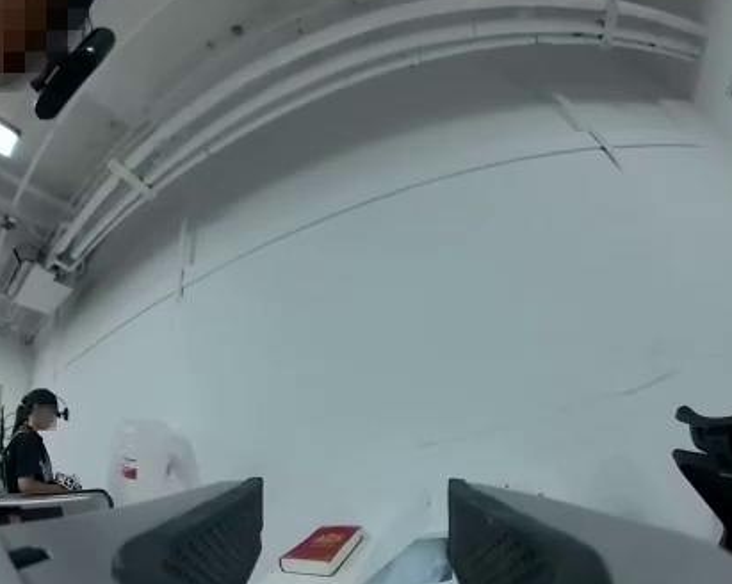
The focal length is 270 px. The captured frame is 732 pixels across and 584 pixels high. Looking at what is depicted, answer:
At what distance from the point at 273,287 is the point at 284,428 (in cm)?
64.9

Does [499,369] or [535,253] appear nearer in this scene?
[499,369]

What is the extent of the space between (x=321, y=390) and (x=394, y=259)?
0.61 m

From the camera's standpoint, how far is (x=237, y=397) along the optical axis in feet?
3.46

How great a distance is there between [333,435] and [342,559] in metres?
0.43

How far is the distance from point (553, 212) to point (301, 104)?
131.6cm

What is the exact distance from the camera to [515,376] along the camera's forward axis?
2.654 feet

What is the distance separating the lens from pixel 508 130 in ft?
4.19

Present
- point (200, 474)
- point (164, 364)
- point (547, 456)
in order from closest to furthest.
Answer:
point (547, 456)
point (200, 474)
point (164, 364)

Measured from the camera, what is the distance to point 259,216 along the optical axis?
1484 mm

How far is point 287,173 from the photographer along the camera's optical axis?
1577 millimetres

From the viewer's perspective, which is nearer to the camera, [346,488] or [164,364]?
[346,488]

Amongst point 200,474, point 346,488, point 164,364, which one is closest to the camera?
point 346,488

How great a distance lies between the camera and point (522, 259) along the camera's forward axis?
38.45 inches

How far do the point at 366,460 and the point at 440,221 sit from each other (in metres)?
0.99

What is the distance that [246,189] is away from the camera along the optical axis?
1.64 metres

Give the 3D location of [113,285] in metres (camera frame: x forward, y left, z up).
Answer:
(1.827, 2.199, 0.163)

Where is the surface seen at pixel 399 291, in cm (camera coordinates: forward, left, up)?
(105.6, -13.2, 0.5)

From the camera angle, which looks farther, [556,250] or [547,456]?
[556,250]

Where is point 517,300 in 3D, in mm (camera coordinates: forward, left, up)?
(918, -548, -13)

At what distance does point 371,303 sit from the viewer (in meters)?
1.07

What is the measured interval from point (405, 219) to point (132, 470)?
5.490 ft

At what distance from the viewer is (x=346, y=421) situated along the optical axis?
893 mm
